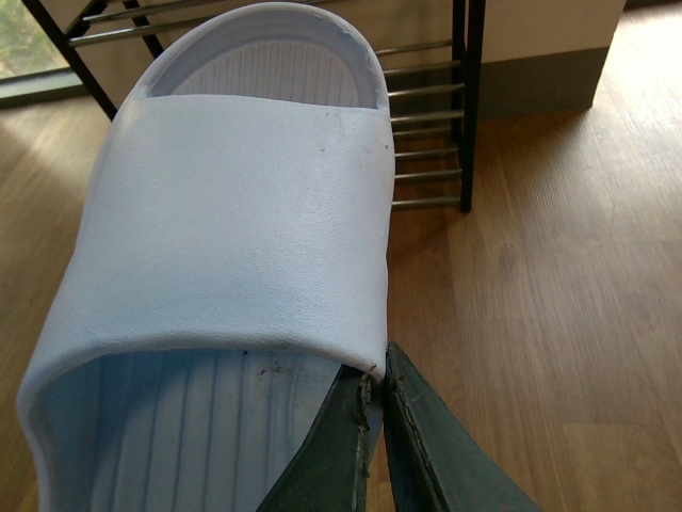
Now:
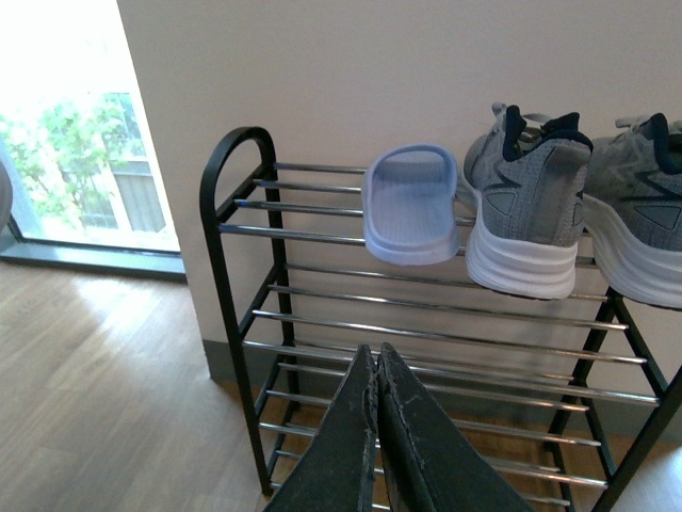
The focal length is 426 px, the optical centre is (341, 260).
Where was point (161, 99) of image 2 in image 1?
out of view
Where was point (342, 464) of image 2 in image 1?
on the gripper
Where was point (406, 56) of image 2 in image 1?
out of view
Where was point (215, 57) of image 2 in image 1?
out of view
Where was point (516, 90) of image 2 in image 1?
out of view
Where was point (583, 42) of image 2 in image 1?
out of view
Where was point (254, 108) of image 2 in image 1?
out of view
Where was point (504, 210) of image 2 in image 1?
out of view
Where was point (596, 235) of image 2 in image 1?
out of view
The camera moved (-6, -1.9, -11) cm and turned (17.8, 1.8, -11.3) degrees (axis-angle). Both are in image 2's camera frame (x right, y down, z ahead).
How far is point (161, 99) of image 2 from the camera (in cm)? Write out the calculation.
In image 1: out of view, so can't triangulate
Depth ≈ 56.7 cm
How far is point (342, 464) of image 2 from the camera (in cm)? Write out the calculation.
In image 1: it moves with the camera, so can't triangulate
Depth ≈ 6.3 cm
